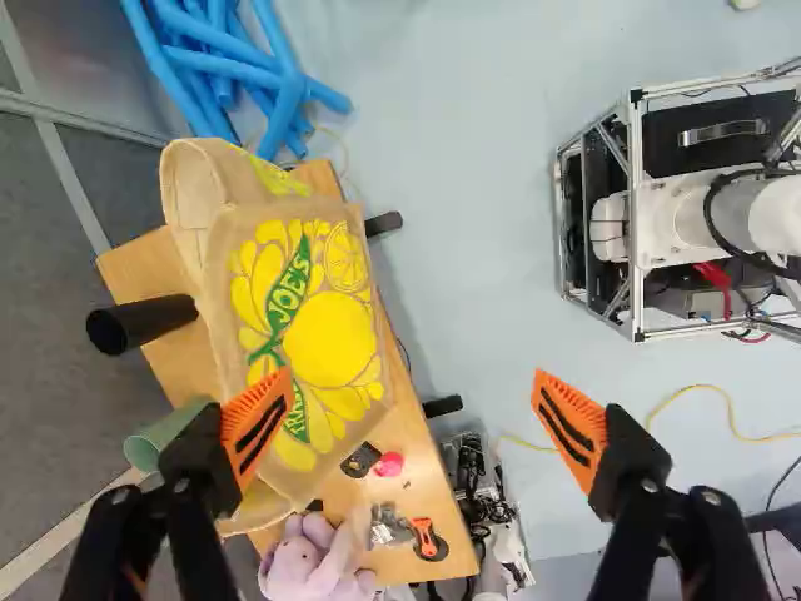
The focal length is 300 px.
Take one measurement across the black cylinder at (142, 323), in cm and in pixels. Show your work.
Physical span ≈ 7.7 cm
Endpoints: (138, 302), (146, 342)
Span in pixels = sqrt((146 - 138)^2 + (342 - 302)^2) = 41 px
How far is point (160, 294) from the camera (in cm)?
67.1
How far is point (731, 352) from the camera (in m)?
1.235
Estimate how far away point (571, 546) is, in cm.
160.5
